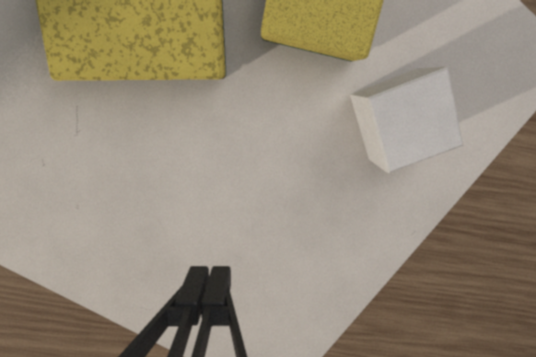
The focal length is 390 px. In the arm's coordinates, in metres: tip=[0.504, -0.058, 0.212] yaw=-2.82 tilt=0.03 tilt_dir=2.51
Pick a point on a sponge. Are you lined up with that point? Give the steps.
Sponge: at (133, 40)
Spot straight below the gripper: (232, 184)
Offset right in the image ≈ -0.051 m
Offset up in the image ≈ 0.089 m
Image right, in the arm's axes = (cos(yaw), sin(yaw)) = (cos(-2.82), sin(-2.82)) = (-0.949, -0.316)
Image up, in the arm's axes = (-sin(yaw), cos(yaw)) = (0.316, -0.949)
Move = offset right * image right + offset up * image up = -0.051 * (-0.949, -0.316) + 0.089 * (0.316, -0.949) = (0.077, -0.068) m
Goal = tip + move = (0.504, -0.058) + (0.077, -0.068) = (0.581, -0.126) m
Length of the move = sqrt(0.077^2 + (-0.068)^2) = 0.103 m
Lined up (within 0.02 m)? 0.103 >= 0.02, so no
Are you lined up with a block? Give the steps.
Block: at (408, 118)
Spot straight below the gripper: (232, 184)
Offset right in the image ≈ 0.101 m
Offset up in the image ≈ 0.050 m
Image right, in the arm's axes = (cos(yaw), sin(yaw)) = (cos(-2.82), sin(-2.82)) = (-0.949, -0.316)
Image up, in the arm's axes = (-sin(yaw), cos(yaw)) = (0.316, -0.949)
Move = offset right * image right + offset up * image up = 0.101 * (-0.949, -0.316) + 0.050 * (0.316, -0.949) = (-0.080, -0.079) m
Goal = tip + move = (0.504, -0.058) + (-0.080, -0.079) = (0.424, -0.137) m
Length of the move = sqrt((-0.080)^2 + (-0.079)^2) = 0.112 m
Lined up (within 0.02 m)? 0.112 >= 0.02, so no
